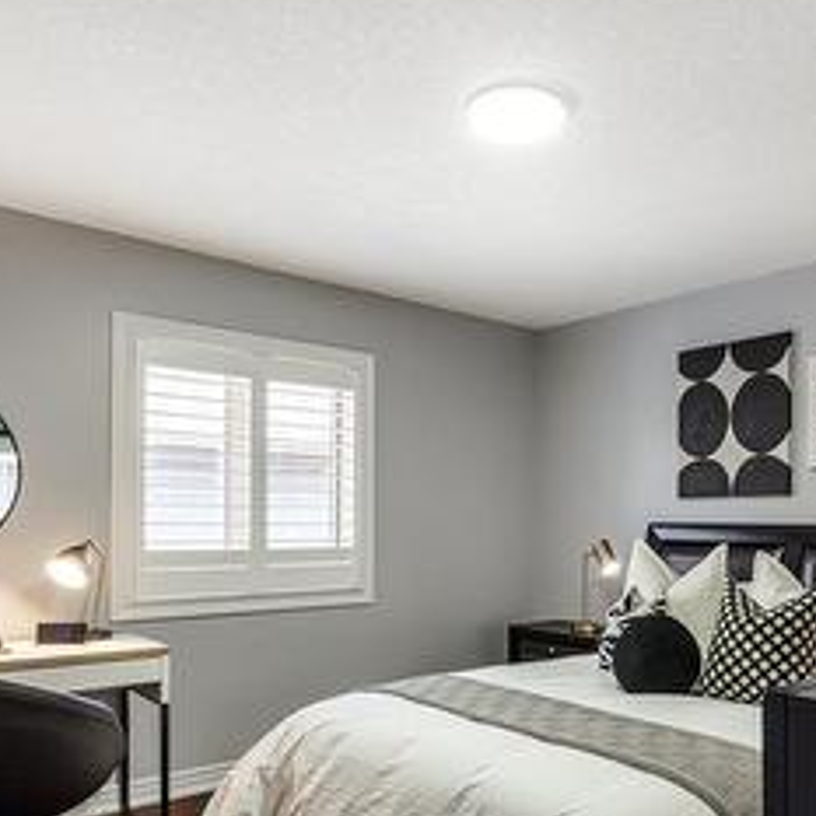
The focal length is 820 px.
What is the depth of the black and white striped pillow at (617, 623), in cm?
337.3
